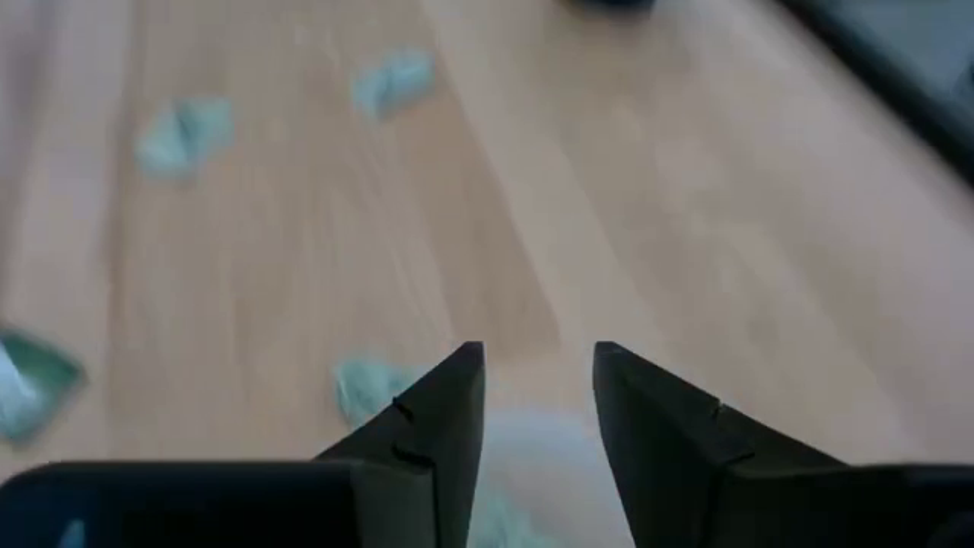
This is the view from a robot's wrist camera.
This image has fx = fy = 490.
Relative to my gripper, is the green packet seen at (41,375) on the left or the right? The green packet seen at (41,375)? left.
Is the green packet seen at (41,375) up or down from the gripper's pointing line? You'd move down.
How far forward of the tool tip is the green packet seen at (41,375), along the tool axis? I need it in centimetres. 7.0 cm from the fingertips.
